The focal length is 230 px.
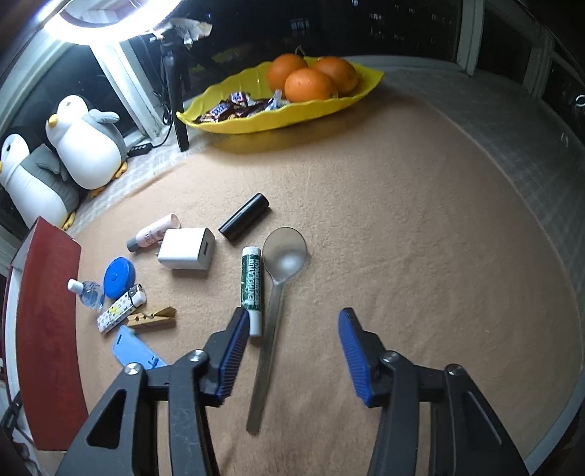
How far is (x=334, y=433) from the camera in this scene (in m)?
0.113

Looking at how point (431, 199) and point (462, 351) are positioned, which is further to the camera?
point (431, 199)

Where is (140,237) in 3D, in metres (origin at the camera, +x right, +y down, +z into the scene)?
(-0.165, -0.003, 0.206)

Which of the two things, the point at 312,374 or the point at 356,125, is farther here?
the point at 356,125

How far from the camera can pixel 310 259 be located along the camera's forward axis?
18.3 centimetres

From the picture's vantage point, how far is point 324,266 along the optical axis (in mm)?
178

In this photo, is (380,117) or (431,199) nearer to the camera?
(431,199)

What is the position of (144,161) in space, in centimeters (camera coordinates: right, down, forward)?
(-25.9, -13.9, 32.0)

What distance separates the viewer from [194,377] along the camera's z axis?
6.0 cm

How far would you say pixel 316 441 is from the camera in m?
0.111

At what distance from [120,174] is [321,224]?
0.384 meters

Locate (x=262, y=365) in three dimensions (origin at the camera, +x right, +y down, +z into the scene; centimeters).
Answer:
(-2.3, 9.3, 14.6)

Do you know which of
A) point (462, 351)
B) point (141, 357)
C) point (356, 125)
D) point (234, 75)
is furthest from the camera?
point (234, 75)

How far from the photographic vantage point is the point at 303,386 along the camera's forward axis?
0.443ft

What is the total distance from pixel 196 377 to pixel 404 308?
0.148 m

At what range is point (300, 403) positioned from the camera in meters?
0.128

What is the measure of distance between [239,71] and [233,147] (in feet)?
0.776

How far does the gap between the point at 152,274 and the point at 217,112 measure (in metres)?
0.234

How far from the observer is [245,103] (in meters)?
0.272

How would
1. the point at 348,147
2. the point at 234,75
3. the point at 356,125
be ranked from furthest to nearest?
the point at 234,75, the point at 356,125, the point at 348,147

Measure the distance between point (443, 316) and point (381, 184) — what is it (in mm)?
138

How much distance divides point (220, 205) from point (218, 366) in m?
0.185

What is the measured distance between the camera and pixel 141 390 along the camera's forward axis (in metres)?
0.051
